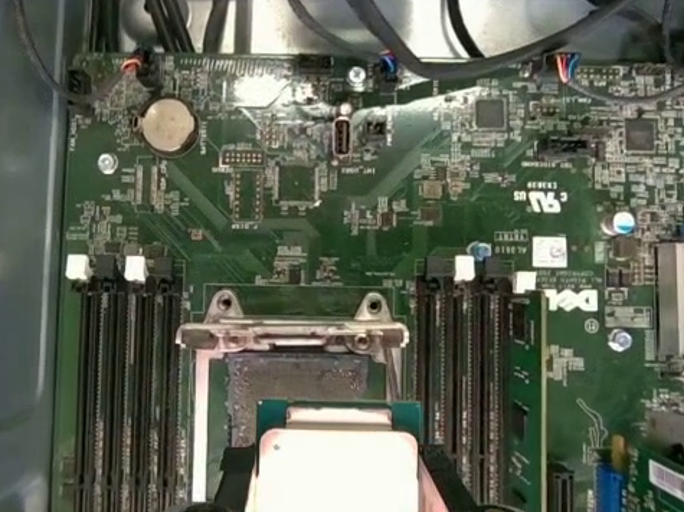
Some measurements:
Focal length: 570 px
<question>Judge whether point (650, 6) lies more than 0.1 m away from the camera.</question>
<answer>yes</answer>
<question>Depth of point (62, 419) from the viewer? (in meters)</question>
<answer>That's 0.205 m.</answer>
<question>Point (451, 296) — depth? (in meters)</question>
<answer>About 0.213 m.</answer>
